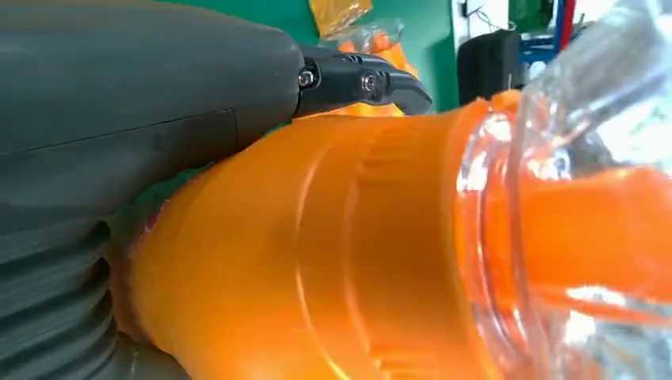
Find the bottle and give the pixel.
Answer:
(333, 260)

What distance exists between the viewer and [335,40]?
36.4 cm
